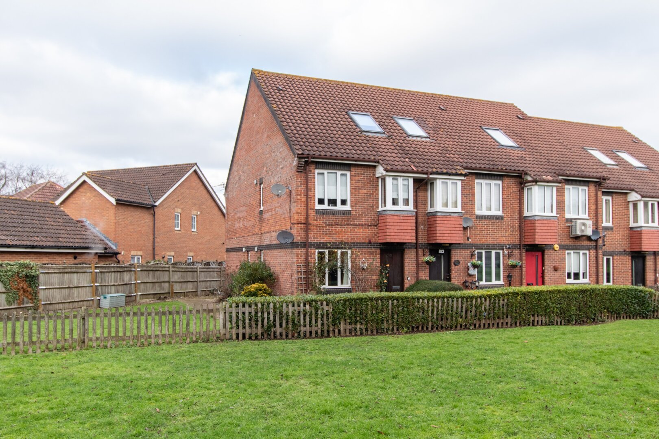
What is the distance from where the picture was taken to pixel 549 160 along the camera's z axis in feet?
77.4

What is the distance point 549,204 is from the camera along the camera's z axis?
22.0m

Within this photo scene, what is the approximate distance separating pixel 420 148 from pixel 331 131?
378 cm

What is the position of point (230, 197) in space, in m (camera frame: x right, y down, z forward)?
(-5.16, -1.13, 26.78)

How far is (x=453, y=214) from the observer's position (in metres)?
19.8

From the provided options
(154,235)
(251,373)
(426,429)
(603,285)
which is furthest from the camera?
(154,235)

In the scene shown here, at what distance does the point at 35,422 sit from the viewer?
7.04 meters

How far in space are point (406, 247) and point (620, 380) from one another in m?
10.8

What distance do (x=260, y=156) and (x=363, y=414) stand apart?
16.5 metres

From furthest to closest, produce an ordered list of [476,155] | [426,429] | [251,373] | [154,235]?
1. [154,235]
2. [476,155]
3. [251,373]
4. [426,429]

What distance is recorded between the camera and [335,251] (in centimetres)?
1883

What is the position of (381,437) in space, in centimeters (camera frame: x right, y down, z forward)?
(67, 279, 659)

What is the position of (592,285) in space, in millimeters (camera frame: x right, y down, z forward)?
(9050, 2264, 17781)

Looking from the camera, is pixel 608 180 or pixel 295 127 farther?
pixel 608 180

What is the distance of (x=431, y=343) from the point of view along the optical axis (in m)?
12.7

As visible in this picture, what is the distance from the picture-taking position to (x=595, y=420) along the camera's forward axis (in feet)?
23.9

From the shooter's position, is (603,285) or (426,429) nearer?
(426,429)

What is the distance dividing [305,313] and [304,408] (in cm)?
605

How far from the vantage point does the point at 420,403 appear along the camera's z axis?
796cm

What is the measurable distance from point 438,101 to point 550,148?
588 cm

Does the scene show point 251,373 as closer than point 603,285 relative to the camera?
Yes

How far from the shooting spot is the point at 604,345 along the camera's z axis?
1246 cm

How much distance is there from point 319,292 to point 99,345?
7.76 meters
